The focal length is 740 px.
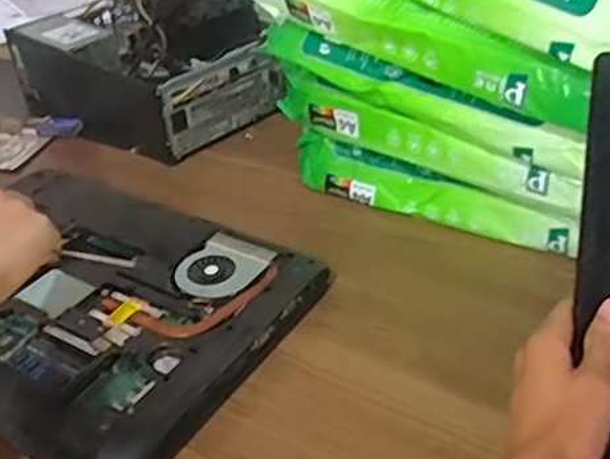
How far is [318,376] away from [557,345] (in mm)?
182

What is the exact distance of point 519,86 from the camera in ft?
1.850

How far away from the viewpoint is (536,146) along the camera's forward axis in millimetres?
593

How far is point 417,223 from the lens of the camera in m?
0.732

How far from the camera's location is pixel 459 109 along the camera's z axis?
0.622m

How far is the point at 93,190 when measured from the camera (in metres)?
0.742

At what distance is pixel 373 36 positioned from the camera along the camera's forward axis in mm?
635

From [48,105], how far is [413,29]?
25.84 inches

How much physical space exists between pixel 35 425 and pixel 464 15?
44.6 cm

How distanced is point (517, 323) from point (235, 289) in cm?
23.7

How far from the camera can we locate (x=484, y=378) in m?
0.560

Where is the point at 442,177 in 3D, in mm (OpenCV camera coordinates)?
(129, -50, 697)

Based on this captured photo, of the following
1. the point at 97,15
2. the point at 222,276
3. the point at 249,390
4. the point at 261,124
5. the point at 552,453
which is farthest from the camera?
the point at 97,15

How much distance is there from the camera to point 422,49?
0.607 metres

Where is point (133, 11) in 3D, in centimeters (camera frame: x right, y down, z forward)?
(-27.6, -35.1, 116.5)

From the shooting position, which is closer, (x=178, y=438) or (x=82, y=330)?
(x=178, y=438)

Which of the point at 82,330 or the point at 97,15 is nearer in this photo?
the point at 82,330

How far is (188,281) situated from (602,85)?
359 mm

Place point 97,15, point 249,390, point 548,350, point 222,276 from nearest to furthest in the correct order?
1. point 548,350
2. point 249,390
3. point 222,276
4. point 97,15

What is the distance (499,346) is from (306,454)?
0.577 feet

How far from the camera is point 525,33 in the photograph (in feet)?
1.751

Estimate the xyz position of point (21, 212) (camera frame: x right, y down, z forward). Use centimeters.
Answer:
(-19.2, -1.2, 50.1)

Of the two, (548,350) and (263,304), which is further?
(263,304)
